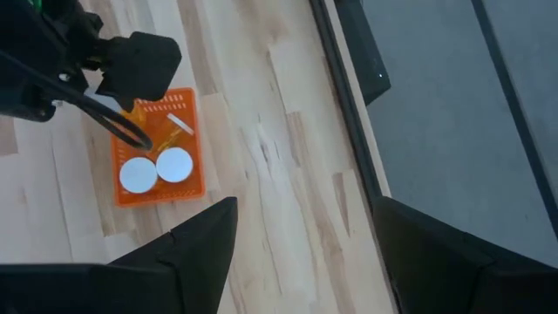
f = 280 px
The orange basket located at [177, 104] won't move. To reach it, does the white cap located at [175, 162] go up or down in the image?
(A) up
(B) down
A
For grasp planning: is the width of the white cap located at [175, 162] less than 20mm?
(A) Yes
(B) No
B
